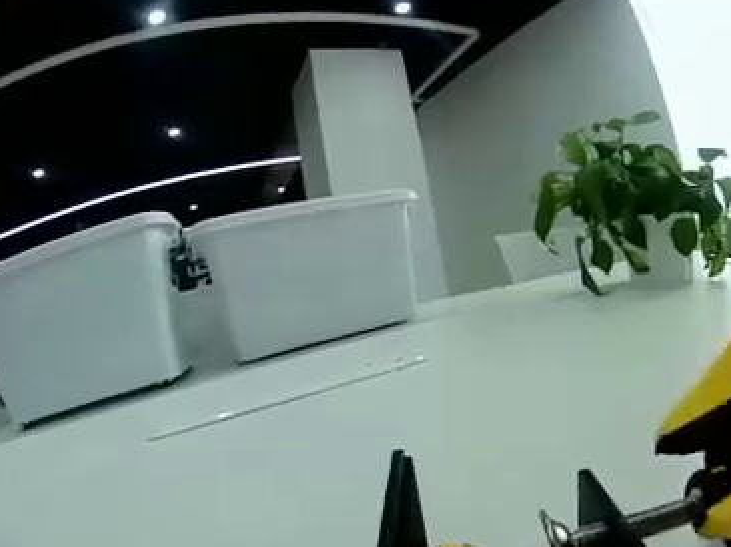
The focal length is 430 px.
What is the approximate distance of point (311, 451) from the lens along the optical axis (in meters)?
0.249

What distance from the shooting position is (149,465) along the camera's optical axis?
0.894ft

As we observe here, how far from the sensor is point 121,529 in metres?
0.175

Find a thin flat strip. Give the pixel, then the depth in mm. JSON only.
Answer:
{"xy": [287, 399], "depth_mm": 396}

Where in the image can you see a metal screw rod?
(647, 513)

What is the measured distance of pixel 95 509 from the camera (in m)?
0.202

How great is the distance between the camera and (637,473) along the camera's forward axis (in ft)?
0.442

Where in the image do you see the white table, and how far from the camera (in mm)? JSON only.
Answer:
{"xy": [147, 541], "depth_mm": 160}

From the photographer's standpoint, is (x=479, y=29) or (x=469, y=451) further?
(x=479, y=29)

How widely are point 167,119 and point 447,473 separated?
4475mm

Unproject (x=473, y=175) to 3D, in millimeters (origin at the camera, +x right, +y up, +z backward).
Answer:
(983, 944, -3827)

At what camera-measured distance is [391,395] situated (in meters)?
0.338

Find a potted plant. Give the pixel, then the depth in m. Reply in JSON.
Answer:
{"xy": [637, 191], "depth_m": 0.583}

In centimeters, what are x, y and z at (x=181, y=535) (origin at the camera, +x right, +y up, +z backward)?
(-9.6, -12.2, -16.5)

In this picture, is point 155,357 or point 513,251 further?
point 513,251

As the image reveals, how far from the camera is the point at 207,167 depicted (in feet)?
16.064

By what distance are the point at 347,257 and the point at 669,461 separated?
2.060 ft

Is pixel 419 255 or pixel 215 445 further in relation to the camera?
pixel 419 255

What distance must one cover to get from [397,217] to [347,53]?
283.4 centimetres

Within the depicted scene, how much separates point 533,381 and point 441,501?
16.2cm

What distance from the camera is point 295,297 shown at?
70.5cm
